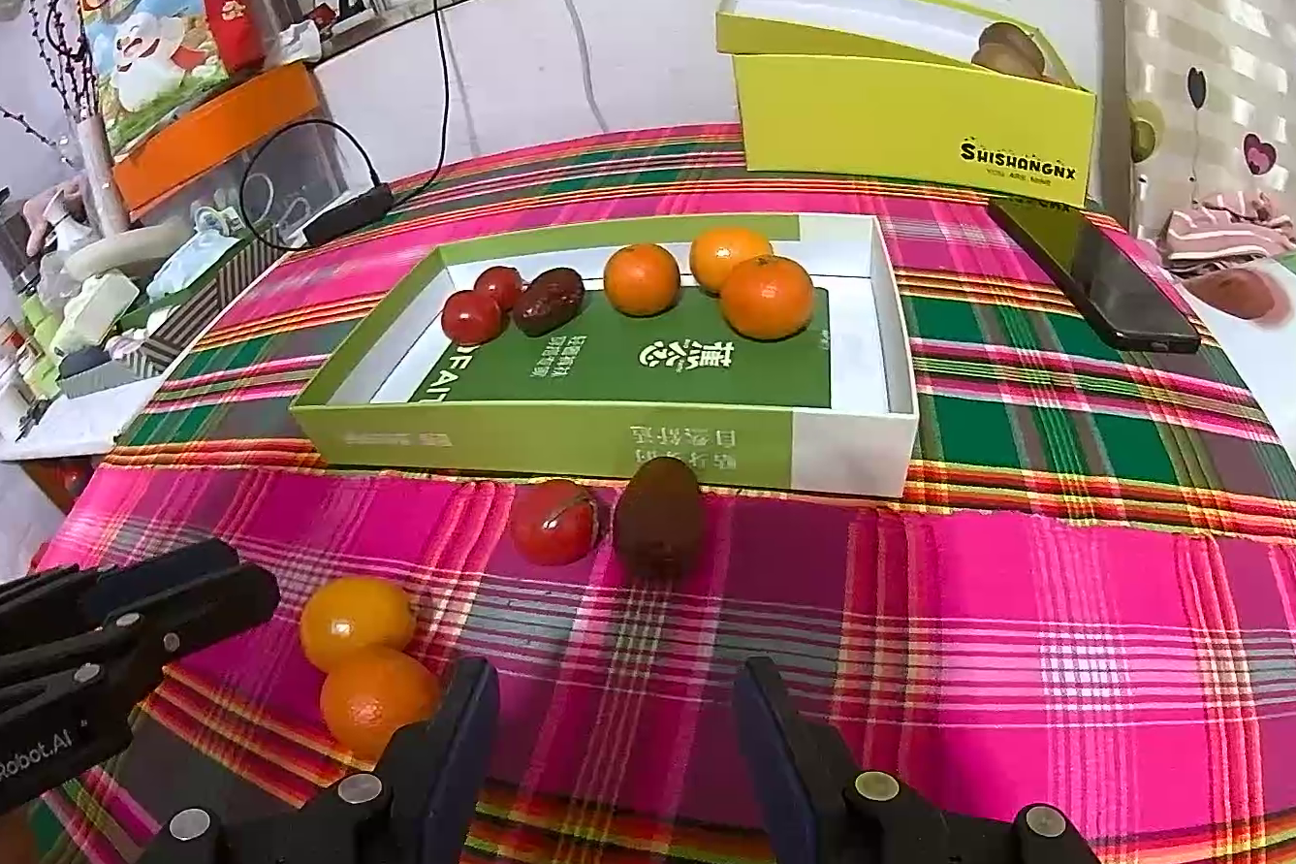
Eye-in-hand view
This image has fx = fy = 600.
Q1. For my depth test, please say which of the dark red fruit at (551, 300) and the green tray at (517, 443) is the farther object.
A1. dark red fruit

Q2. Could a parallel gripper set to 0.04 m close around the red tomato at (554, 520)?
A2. Yes

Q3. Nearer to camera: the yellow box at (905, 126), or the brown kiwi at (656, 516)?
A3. brown kiwi

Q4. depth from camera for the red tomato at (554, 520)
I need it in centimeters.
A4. 18

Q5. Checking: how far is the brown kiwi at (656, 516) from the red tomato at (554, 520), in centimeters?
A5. 3

